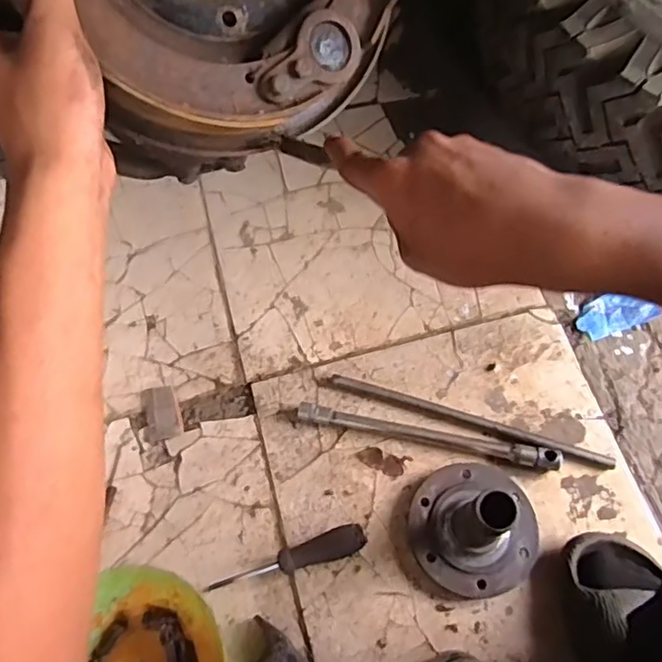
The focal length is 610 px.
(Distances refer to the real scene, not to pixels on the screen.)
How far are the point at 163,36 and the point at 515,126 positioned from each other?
63.9cm

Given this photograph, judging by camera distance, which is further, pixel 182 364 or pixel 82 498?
pixel 182 364

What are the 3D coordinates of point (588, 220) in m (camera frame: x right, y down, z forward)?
(0.116, -0.050, 0.277)

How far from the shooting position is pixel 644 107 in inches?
27.79

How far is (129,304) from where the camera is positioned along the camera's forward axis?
79.8cm

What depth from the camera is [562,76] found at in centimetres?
75.6

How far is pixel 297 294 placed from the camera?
2.632ft

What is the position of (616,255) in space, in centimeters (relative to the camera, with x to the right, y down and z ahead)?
(12.7, -3.4, 27.3)

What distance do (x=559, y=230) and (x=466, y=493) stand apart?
1.454 ft

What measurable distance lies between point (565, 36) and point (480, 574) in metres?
0.624

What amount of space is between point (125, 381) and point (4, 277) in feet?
1.621

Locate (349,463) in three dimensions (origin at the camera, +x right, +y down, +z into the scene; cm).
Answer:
(2.1, 15.2, 70.5)

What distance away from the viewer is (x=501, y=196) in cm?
29.1

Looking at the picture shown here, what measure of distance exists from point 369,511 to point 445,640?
0.148 m

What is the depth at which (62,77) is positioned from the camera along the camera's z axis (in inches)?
11.58

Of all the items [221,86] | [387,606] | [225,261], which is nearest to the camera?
[221,86]

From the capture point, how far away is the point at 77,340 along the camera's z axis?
290 mm

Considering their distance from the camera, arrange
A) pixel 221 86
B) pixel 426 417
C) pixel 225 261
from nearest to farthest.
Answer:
pixel 221 86, pixel 426 417, pixel 225 261

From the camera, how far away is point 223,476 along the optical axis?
2.317 ft

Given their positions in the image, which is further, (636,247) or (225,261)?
(225,261)

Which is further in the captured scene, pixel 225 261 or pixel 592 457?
pixel 225 261

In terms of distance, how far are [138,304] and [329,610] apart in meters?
0.439

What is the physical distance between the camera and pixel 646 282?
0.898 ft
